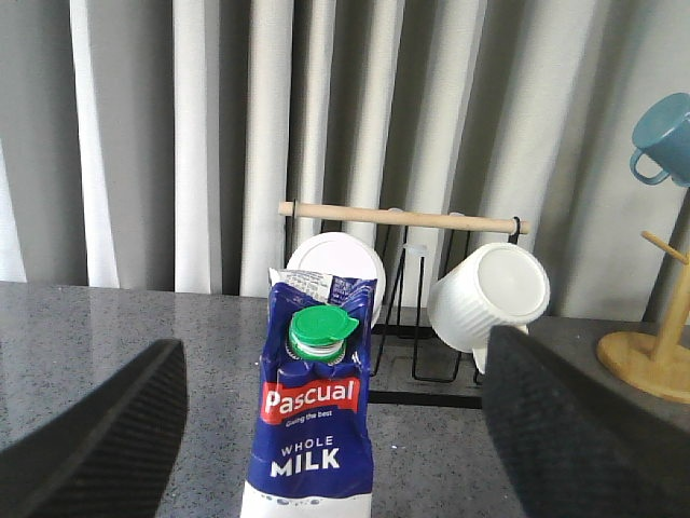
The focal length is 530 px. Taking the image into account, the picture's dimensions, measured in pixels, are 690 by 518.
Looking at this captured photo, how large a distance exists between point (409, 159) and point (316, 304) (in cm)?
40.8

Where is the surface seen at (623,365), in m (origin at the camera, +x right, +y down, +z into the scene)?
(0.317, 0.148, 0.608)

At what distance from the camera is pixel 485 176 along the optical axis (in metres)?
0.683

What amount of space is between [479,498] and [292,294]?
0.848ft

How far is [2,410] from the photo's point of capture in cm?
45.9

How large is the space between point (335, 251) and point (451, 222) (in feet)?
0.429

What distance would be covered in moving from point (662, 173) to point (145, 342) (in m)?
0.576

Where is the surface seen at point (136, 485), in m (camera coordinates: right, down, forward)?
(-0.033, 0.039, 0.084)

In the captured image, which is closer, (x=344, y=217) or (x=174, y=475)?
(x=174, y=475)

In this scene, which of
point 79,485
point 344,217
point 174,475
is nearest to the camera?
point 79,485

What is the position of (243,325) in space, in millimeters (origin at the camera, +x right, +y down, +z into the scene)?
(-121, 106, 625)

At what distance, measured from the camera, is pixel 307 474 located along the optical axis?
270 millimetres

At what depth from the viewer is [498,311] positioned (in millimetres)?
442

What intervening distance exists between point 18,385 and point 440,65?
53.9 cm

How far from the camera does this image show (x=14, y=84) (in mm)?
586

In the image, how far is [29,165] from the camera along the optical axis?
622 millimetres

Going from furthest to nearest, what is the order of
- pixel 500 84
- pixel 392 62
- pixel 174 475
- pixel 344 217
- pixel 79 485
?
pixel 500 84, pixel 392 62, pixel 344 217, pixel 174 475, pixel 79 485

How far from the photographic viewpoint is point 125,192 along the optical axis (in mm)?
634

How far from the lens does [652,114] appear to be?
0.544 meters

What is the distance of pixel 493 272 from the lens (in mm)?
461

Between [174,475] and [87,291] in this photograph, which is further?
[87,291]

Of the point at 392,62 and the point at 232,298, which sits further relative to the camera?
the point at 232,298

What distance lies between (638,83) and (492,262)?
0.350 m
